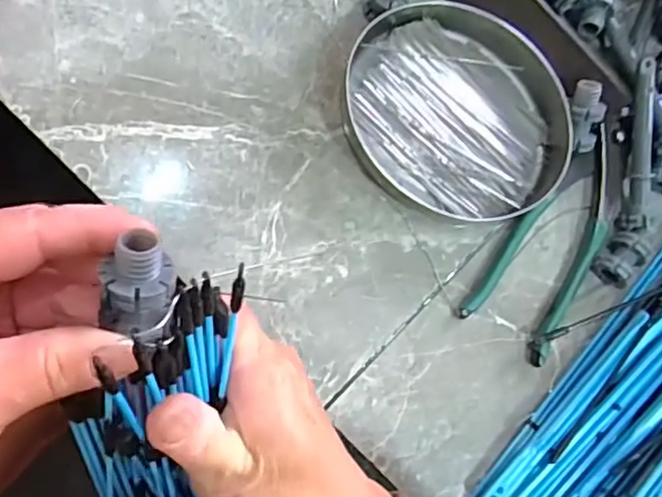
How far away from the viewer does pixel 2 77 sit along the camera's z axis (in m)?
0.352

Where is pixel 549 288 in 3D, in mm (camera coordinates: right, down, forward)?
(132, 25, 396)

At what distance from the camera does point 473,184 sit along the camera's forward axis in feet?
1.273

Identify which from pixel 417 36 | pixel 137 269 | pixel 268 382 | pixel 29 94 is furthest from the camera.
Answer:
pixel 417 36

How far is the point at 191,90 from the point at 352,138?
9.7 centimetres

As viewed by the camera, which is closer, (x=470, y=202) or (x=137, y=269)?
(x=137, y=269)

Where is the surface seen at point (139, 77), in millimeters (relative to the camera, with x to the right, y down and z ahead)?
(-109, -97, 365)

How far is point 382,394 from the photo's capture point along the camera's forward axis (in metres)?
0.372

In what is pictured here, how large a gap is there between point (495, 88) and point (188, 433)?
0.983ft

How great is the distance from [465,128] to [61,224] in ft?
0.882

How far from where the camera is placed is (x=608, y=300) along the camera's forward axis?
1.309 feet

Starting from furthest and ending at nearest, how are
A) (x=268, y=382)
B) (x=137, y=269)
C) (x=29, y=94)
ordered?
1. (x=29, y=94)
2. (x=268, y=382)
3. (x=137, y=269)

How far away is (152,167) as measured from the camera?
36.1 centimetres

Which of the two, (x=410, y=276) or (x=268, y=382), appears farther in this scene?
(x=410, y=276)

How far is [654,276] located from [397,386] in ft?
0.558

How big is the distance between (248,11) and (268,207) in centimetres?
11.6

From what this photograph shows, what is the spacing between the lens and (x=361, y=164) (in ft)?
1.260

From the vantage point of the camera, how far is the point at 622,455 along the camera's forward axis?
36.4 centimetres

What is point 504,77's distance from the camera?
40.5cm

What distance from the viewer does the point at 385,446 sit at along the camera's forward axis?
36.9 centimetres

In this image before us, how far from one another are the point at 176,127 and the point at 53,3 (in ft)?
0.317

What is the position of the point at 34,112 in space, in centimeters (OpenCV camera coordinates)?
(-16.5, -7.5, 35.2)
